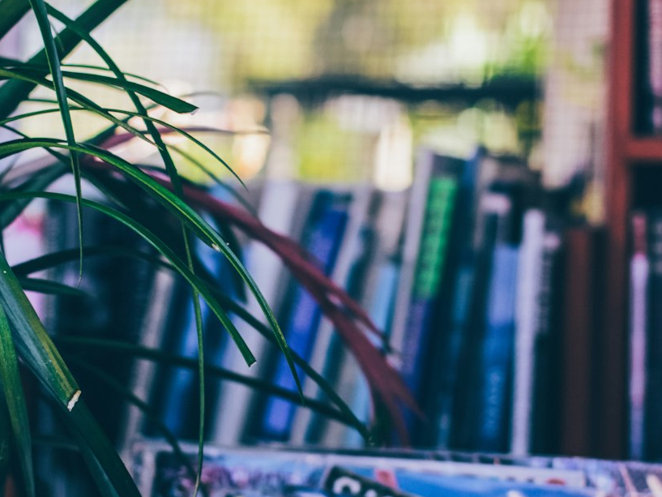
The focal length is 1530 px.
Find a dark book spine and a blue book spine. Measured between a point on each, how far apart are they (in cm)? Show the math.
Dark book spine: pixel (428, 283), depth ≈ 99.2 cm
Blue book spine: pixel (497, 351), depth ≈ 97.6 cm
Gap across the image ≈ 6.2 cm
Depth gap = 99.2 − 97.6 = 1.6 cm
Total distance = √(gap across the image² + depth gap²) = √(6.2² + 1.6²) = 6.4 cm
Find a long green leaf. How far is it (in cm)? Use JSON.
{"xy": [147, 188], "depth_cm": 64.3}
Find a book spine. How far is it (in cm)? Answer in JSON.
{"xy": [270, 287], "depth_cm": 99.6}
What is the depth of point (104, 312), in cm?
99.2
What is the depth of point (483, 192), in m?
1.024
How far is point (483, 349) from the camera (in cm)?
98.0
